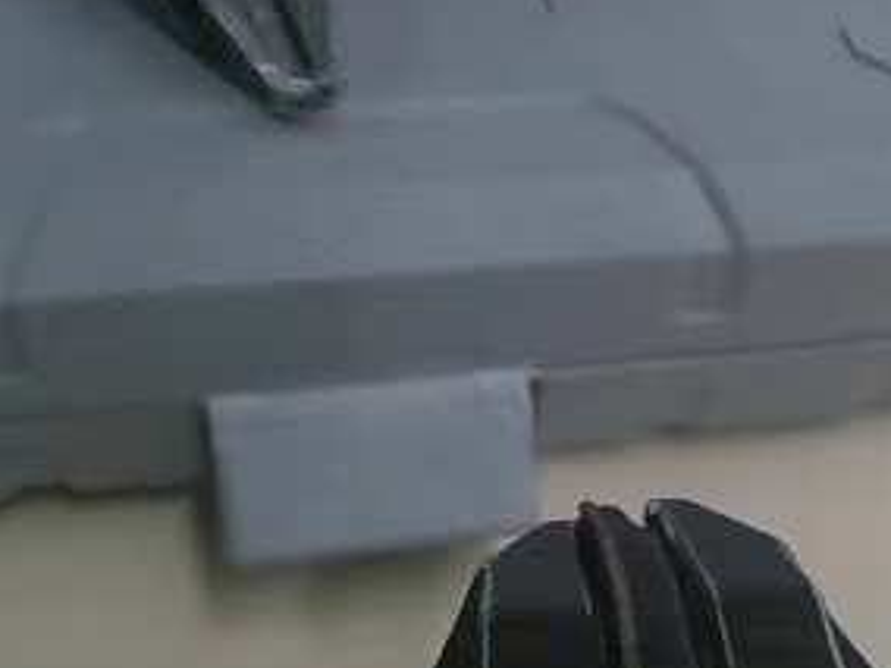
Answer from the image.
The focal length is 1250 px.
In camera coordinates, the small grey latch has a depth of 6 inches.
